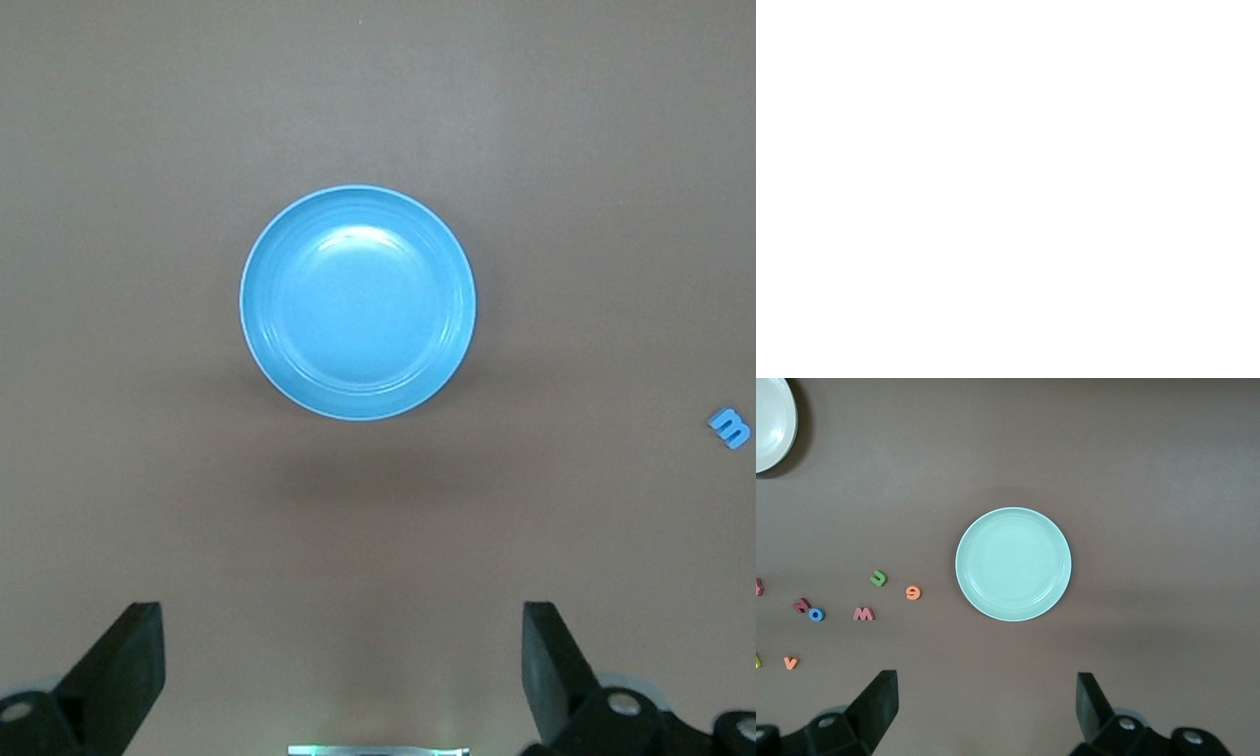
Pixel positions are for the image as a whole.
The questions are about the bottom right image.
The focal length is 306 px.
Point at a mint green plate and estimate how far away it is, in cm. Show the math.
Location: (1013, 563)
Edges: (954, 564), (1071, 564)
Size in the image = 1071 - 954 = 117 px
Physical size ≈ 20.0 cm
Distance from the camera = focal length · physical size / size in the image = 306 · 20.0 / 117 = 52.3 cm
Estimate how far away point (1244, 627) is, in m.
0.560
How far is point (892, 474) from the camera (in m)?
0.526
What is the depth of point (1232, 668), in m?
0.574
